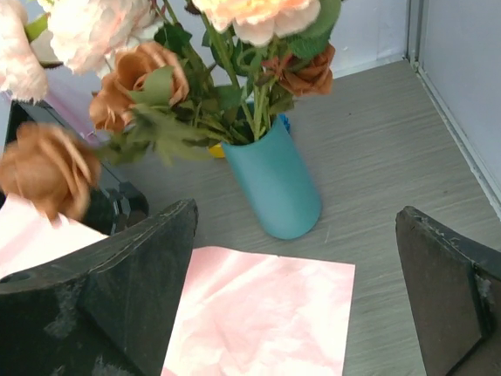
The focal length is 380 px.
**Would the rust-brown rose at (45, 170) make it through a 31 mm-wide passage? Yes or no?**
no

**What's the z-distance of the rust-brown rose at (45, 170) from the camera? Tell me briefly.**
171 mm, roughly.

